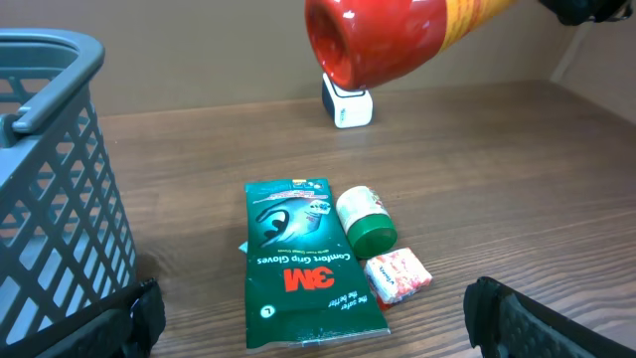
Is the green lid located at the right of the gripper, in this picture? Yes.
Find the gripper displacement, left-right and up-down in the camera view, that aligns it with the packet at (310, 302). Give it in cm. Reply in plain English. The offset is 0.9 centimetres left and 19.3 centimetres down.
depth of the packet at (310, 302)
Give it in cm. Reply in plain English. The camera is 34.0 centimetres from the packet at (310, 302).
